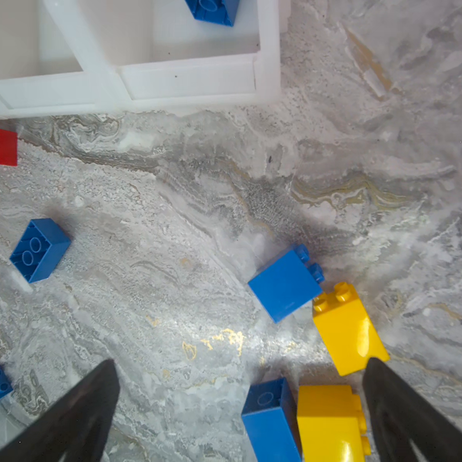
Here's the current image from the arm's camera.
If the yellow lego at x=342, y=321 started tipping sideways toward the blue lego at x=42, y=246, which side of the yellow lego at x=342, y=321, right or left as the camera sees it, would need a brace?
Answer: left
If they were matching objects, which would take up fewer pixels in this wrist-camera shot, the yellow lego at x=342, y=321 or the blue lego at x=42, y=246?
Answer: the blue lego
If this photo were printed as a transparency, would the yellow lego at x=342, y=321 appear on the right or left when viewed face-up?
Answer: right
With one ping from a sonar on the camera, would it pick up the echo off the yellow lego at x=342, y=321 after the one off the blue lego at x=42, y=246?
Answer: no
